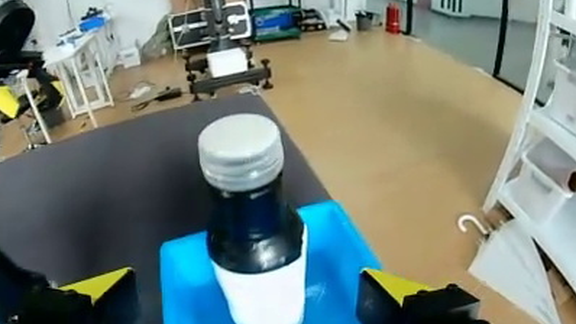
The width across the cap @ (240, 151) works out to 39 millimetres.
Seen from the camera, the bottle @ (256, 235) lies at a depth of 162 millimetres.
